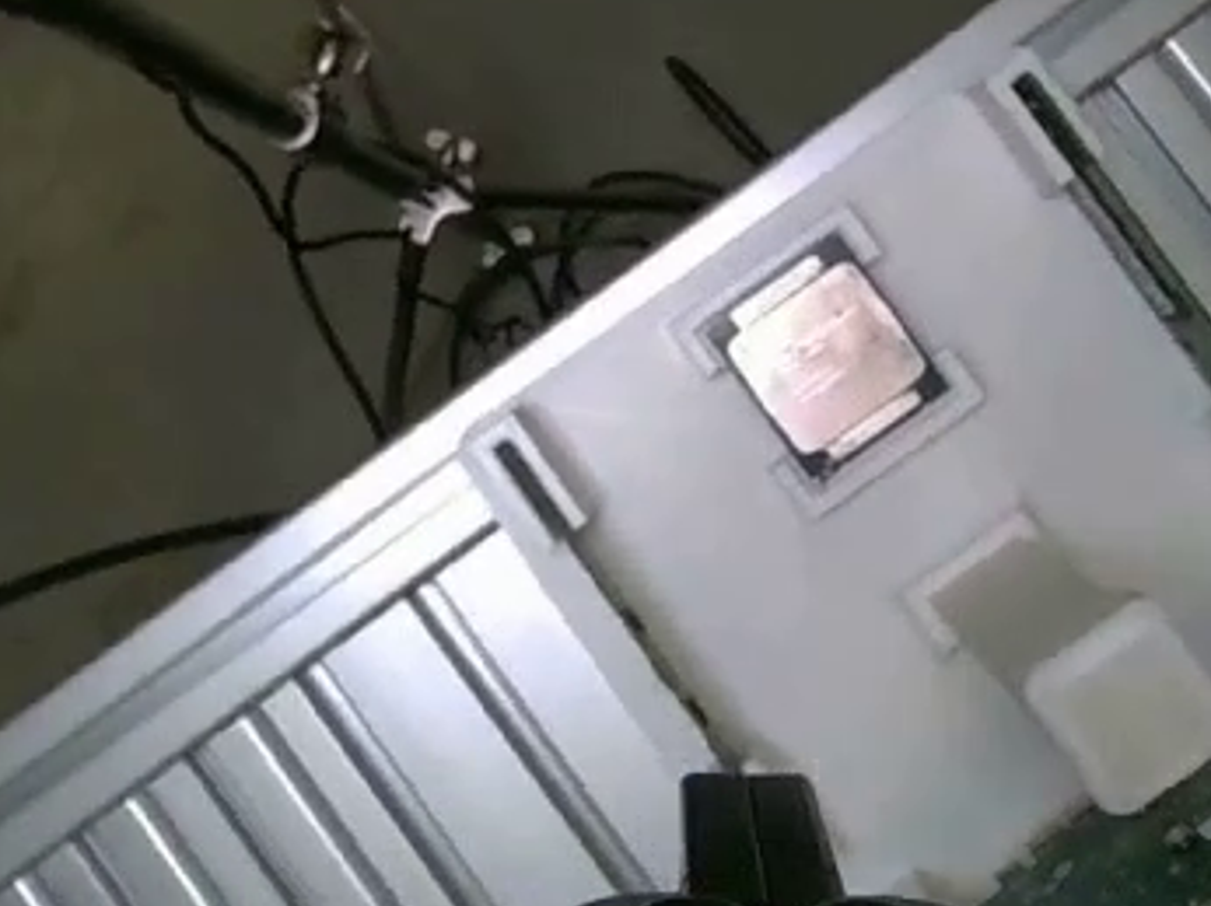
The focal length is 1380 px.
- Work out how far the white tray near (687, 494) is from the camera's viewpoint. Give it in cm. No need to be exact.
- I'd say 38 centimeters.
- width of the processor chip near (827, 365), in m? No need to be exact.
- About 0.04 meters across.
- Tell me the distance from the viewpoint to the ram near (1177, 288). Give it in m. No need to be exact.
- Depth: 0.36 meters.
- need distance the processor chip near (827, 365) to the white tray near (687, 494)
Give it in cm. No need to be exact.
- Somewhere around 5 centimeters.
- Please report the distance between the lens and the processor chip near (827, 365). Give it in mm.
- Estimated at 367 millimeters.
